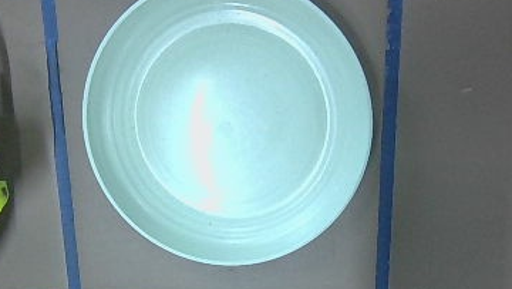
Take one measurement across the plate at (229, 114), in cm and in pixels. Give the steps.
Real size: about 19.8 cm
Opposite edges: (83, 118), (371, 118)
Size in the image = 371 - 83 = 288 px
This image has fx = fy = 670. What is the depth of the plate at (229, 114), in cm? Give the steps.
Distance from the camera = focal length * real size / size in the image = 670 * 19.8 / 288 = 46.1 cm
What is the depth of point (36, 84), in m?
0.481
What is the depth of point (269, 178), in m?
0.478
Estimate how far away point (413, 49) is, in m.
0.449
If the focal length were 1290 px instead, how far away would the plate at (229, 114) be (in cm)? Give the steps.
Distance from the camera = focal length * real size / size in the image = 1290 * 19.8 / 288 = 88.7 cm
